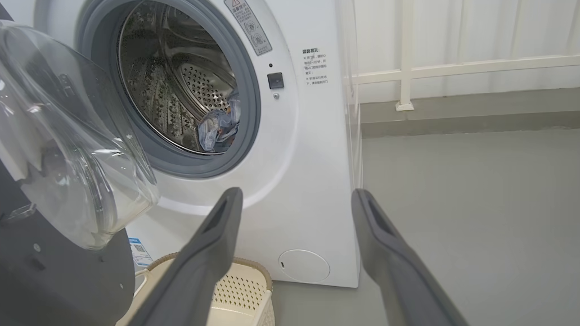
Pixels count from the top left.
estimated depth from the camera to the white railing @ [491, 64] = 100 centimetres
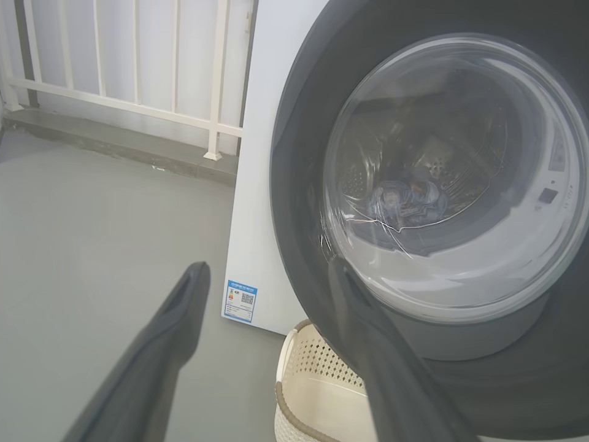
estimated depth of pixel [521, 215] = 48 centimetres
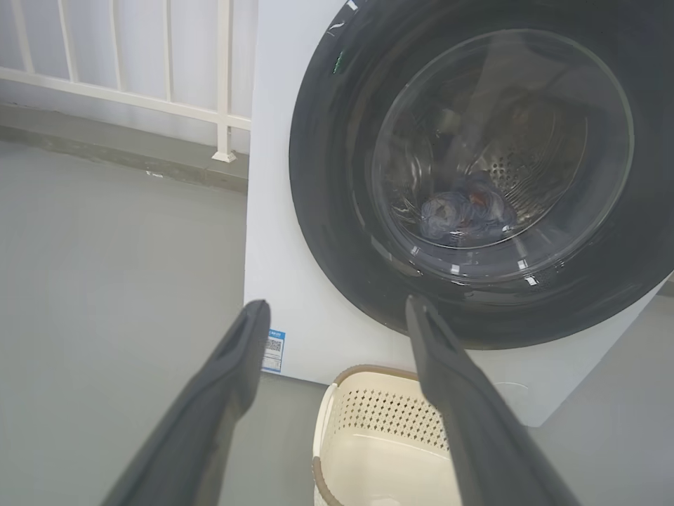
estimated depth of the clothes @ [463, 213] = 54 centimetres
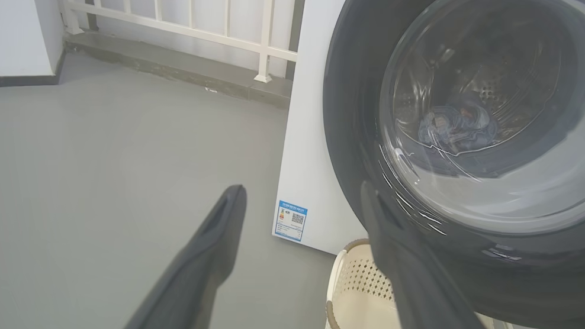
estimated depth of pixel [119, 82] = 132 centimetres
